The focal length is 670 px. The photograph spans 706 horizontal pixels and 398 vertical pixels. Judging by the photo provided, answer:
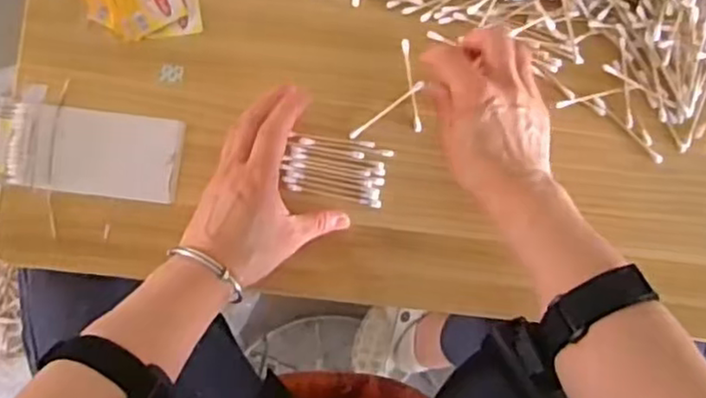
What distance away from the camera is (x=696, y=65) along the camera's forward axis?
54.8cm

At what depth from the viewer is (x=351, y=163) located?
538mm

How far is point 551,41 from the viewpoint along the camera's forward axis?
55.4 centimetres

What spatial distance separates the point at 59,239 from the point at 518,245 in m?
0.35

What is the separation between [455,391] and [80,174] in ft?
1.17

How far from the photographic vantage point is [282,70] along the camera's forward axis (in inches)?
21.55

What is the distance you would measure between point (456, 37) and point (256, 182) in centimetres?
21.0

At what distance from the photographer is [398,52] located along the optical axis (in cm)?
54.6

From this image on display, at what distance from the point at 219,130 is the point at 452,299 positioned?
0.763 ft

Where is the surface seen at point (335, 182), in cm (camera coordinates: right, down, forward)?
(-1.4, -1.3, 53.5)

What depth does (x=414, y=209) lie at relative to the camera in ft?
1.76

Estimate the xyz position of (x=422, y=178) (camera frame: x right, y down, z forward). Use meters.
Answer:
(0.056, -0.016, 0.538)

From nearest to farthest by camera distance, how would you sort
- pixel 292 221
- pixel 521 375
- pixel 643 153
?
1. pixel 521 375
2. pixel 292 221
3. pixel 643 153

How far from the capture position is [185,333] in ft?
1.43

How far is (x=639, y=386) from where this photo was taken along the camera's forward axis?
36.6 centimetres

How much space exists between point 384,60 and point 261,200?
6.47 inches

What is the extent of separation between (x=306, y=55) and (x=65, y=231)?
0.24 meters

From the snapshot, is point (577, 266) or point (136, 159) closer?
point (577, 266)

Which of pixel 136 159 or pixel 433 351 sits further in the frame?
pixel 433 351

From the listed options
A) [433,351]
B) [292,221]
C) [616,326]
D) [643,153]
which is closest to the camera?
[616,326]

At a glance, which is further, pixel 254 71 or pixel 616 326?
pixel 254 71

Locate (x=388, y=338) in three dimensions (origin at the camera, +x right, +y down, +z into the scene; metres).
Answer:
(0.050, 0.201, 0.970)

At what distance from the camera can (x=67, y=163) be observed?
53.5cm
